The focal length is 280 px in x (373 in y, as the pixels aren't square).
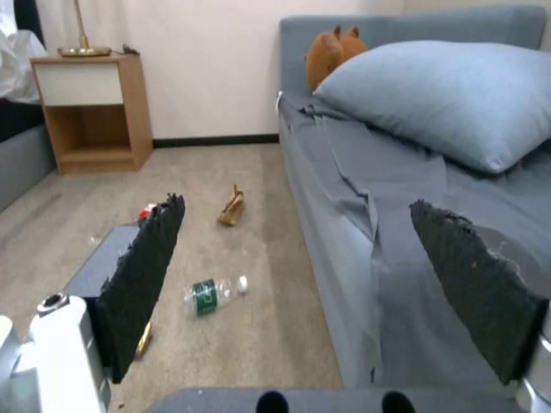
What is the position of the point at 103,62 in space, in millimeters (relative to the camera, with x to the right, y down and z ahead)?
(-836, -527, 1338)

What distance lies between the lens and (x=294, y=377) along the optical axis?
0.64 meters

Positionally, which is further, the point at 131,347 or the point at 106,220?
the point at 106,220

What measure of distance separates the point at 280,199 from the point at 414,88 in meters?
0.69

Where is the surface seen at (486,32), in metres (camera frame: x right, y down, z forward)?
(0.758, -0.474, 1.004)

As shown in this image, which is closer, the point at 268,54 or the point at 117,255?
the point at 117,255

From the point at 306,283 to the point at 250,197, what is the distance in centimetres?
52.9

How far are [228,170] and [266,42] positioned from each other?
2.173 ft

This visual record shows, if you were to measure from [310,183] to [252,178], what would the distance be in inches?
30.98

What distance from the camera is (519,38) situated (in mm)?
933

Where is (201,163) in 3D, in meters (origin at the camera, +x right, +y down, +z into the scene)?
(-0.439, -0.191, 1.626)

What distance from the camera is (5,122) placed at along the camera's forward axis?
1255mm

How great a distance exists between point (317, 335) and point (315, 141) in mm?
413

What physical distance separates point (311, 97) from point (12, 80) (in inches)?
49.90

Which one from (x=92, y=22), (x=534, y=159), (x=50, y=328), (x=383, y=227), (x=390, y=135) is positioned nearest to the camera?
(x=50, y=328)

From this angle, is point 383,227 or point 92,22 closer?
point 383,227

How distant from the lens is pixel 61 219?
1132mm

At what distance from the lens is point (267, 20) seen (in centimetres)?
167.9

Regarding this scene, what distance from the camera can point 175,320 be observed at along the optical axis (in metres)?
0.76

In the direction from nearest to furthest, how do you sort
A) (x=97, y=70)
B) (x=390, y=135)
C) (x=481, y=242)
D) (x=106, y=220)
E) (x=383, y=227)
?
(x=481, y=242)
(x=383, y=227)
(x=390, y=135)
(x=106, y=220)
(x=97, y=70)

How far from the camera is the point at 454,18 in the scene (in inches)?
45.25

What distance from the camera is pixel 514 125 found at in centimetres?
60.3

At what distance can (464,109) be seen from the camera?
640 millimetres
